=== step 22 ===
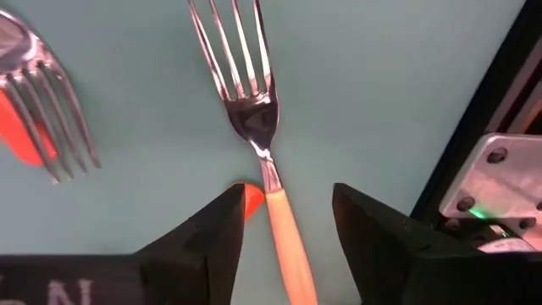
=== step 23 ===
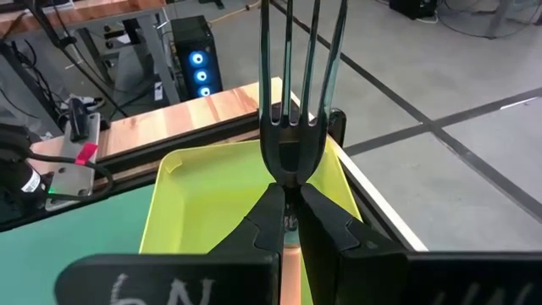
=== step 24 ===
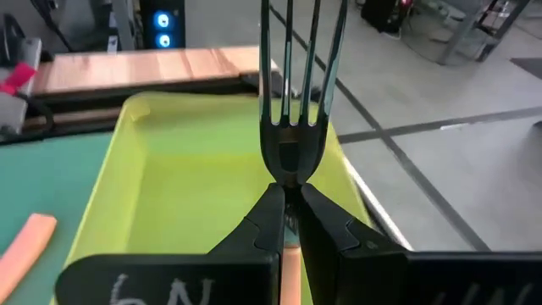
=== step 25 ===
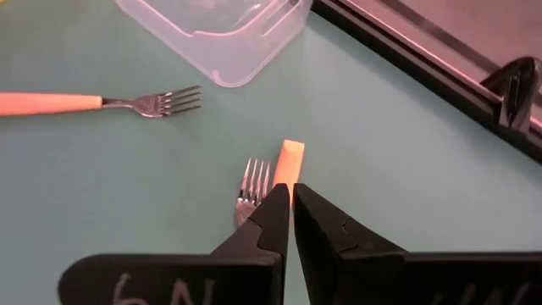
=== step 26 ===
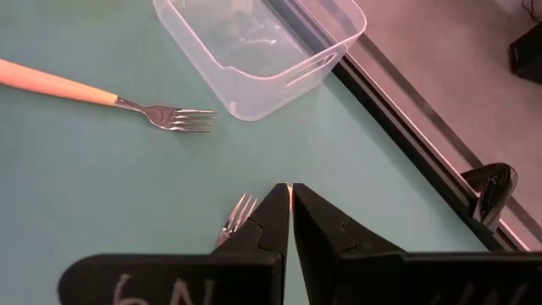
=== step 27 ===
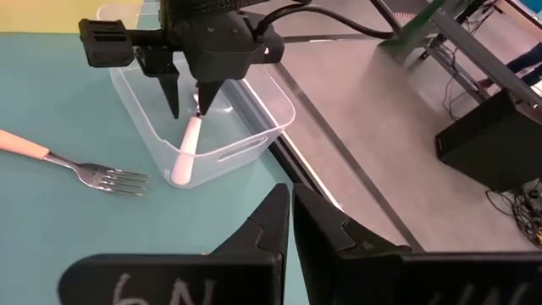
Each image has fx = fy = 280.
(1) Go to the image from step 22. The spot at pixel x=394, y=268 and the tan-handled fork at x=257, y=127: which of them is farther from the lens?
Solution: The tan-handled fork at x=257, y=127.
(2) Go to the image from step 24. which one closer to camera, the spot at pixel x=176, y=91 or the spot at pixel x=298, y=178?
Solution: The spot at pixel x=298, y=178.
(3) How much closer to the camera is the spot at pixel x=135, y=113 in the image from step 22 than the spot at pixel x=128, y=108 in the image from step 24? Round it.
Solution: 0.12 meters.
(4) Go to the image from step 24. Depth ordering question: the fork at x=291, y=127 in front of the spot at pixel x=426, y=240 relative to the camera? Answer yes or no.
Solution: Yes.
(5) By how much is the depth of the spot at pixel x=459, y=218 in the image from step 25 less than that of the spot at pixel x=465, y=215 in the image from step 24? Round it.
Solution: 1.17 meters.
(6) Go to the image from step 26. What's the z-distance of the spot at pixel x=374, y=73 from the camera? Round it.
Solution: ~1.51 meters.
